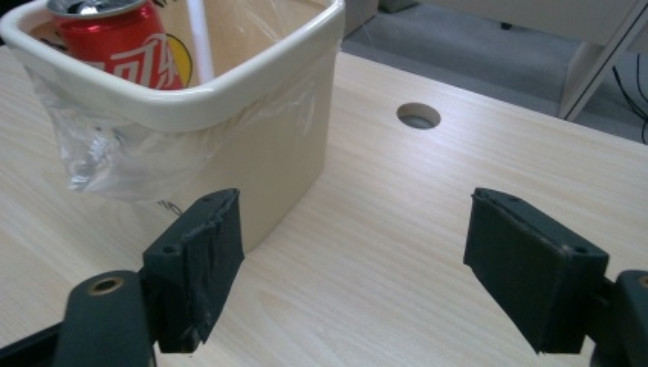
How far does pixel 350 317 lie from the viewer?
0.746 feet

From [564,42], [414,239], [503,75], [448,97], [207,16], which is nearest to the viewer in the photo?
[414,239]

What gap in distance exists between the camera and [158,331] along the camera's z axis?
0.217 ft

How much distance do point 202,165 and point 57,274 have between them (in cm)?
17.1

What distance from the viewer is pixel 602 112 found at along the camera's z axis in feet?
4.88

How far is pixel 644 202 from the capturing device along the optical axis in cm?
30.3

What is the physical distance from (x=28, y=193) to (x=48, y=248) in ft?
0.23

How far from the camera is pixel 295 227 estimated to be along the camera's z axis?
27.4cm

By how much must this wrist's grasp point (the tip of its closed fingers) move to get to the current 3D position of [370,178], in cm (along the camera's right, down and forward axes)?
(3.5, -1.1, 20.0)

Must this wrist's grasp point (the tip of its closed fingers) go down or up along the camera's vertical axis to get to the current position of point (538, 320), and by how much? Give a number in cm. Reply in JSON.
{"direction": "down", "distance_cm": 2.3}

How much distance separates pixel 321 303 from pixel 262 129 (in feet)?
0.42

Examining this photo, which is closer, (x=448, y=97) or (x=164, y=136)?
(x=164, y=136)

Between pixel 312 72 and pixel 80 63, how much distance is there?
120 mm

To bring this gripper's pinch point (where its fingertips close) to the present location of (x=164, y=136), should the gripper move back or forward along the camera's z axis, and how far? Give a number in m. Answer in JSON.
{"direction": "forward", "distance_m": 0.039}

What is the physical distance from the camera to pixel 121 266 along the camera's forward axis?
0.810 ft

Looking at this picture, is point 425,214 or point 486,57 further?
point 486,57

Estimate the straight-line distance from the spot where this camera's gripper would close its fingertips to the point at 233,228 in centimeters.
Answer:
4.1

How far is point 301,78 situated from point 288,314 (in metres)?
0.16

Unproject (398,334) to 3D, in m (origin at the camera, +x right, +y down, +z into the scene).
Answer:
(0.050, 0.101, 0.221)

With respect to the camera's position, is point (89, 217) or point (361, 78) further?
point (361, 78)

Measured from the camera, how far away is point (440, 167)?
32.4 centimetres

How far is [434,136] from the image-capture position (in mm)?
354

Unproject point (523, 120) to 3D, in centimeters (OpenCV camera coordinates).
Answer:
(23.0, -7.3, 38.0)

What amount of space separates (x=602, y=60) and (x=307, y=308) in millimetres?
1559

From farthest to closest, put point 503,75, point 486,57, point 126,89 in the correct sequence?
point 486,57 > point 503,75 > point 126,89

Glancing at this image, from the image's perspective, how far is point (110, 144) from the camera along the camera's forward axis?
0.18 m

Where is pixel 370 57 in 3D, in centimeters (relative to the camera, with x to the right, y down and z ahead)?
(24.5, -65.5, 172.6)
